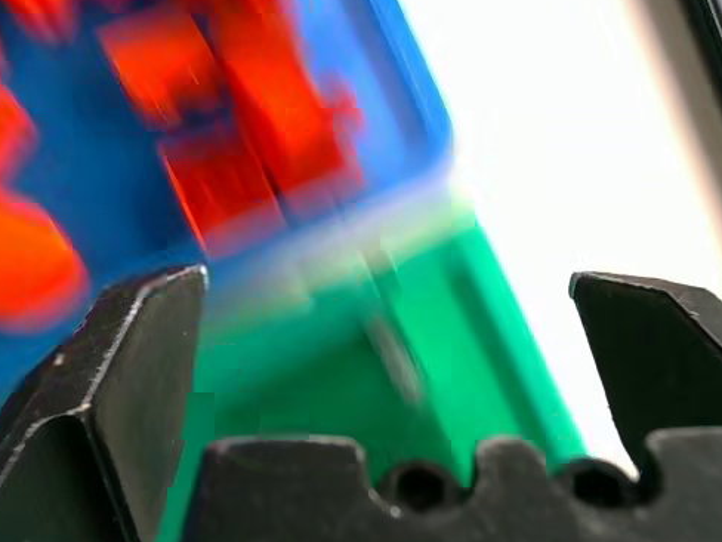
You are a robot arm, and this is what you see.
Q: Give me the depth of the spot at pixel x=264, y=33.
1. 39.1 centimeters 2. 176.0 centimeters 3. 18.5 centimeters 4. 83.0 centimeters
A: 3
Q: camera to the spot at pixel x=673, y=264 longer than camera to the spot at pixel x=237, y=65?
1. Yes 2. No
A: 1
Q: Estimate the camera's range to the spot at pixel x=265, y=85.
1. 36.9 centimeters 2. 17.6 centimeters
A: 2
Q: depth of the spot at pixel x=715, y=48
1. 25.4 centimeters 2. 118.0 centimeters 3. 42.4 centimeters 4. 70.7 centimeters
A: 1
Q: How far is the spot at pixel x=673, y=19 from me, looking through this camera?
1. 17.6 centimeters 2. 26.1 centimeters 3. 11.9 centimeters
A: 2
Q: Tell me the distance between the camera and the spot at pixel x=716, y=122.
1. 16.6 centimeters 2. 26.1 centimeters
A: 2
